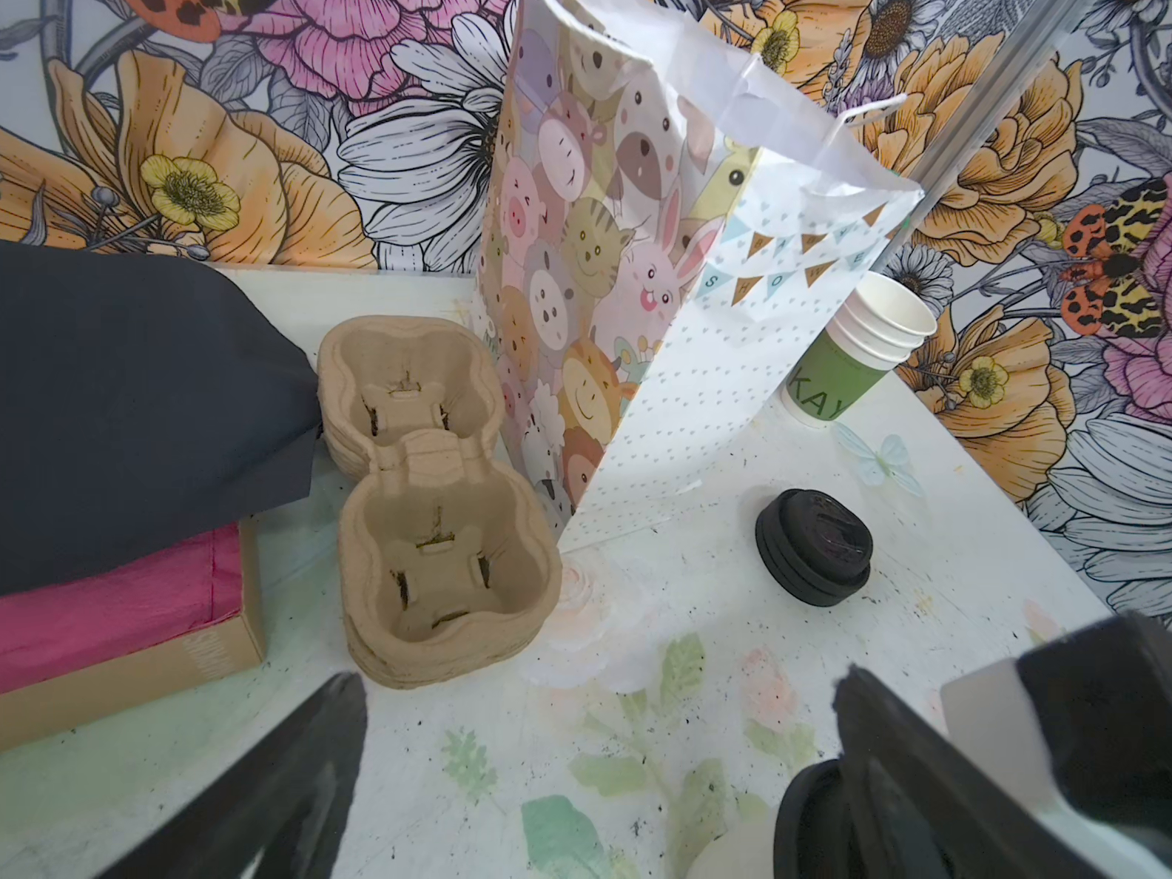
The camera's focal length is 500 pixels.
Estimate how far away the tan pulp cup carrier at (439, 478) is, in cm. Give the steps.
True size ~ 21.3 cm
Opposite edges: (422, 318), (461, 673)
Size in pixels = sqrt((461 - 422)**2 + (673 - 318)**2) = 357 px
Depth = focal length * true size / size in pixels = 500 * 21.3 / 357 = 29.8 cm
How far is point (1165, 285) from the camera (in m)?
0.527
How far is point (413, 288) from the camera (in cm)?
47.4
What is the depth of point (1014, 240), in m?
0.639
